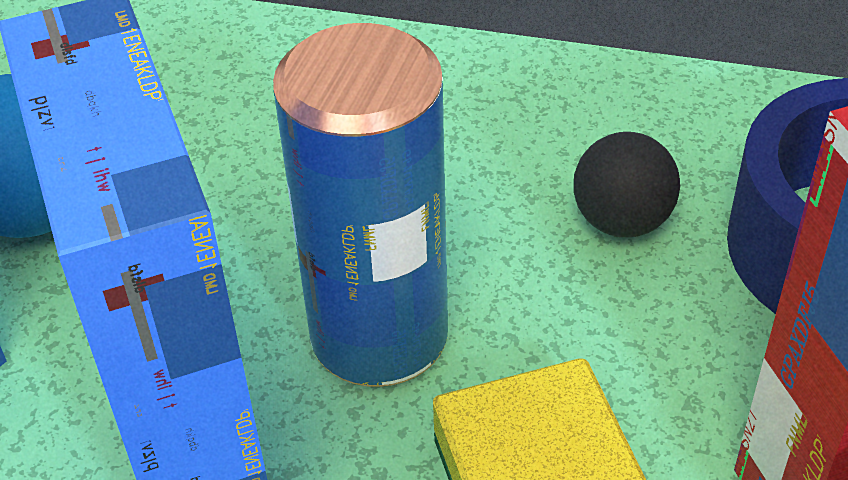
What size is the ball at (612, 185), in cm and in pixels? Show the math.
Actual size ≈ 4.2 cm
Opposite edges: (573, 185), (679, 185)
Size in pixels = 679 - 573 = 106 px
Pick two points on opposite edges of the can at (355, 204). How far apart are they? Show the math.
Actual size ≈ 5.1 cm
Opposite edges: (291, 206), (444, 203)
Size in pixels = sqrt((444 - 291)^2 + (206 - 203)^2) = 153 px
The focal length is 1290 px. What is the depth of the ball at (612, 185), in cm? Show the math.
Depth = focal length * actual size / size in pixels = 1290 * 4.2 / 106 = 51.1 cm
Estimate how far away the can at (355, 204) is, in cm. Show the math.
Depth = focal length * actual size / size in pixels = 1290 * 5.1 / 153 = 43.0 cm
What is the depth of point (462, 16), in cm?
170.9
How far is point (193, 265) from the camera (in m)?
0.31
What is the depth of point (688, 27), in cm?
167.9
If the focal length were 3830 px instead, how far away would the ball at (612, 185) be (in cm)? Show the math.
Depth = focal length * actual size / size in pixels = 3830 * 4.2 / 106 = 151.8 cm
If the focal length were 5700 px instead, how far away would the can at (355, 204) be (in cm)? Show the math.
Depth = focal length * actual size / size in pixels = 5700 * 5.1 / 153 = 190.0 cm
